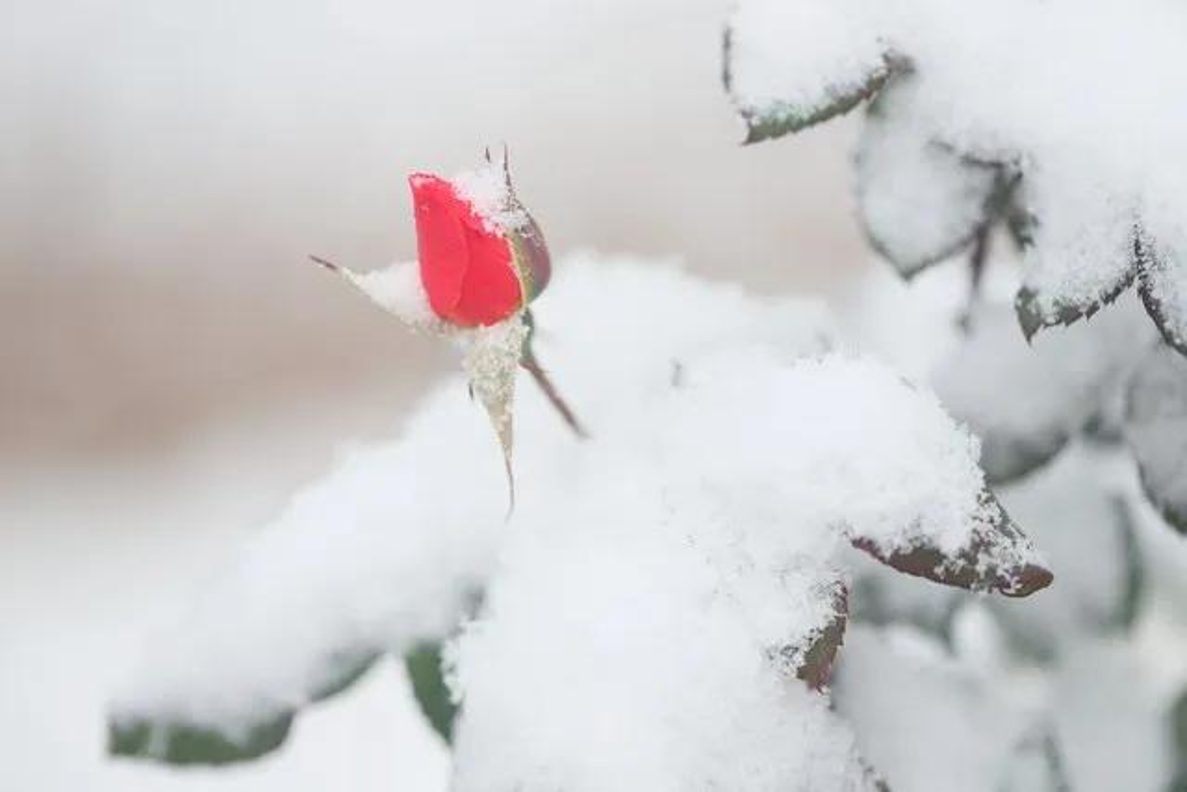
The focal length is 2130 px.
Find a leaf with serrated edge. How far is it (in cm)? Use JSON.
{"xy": [974, 559], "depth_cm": 34.4}
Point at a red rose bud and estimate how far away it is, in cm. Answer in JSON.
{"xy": [477, 247], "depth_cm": 36.1}
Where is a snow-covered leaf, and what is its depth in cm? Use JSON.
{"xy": [318, 601], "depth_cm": 41.7}
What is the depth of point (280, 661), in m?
0.41
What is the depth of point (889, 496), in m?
0.35
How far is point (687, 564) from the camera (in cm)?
36.3
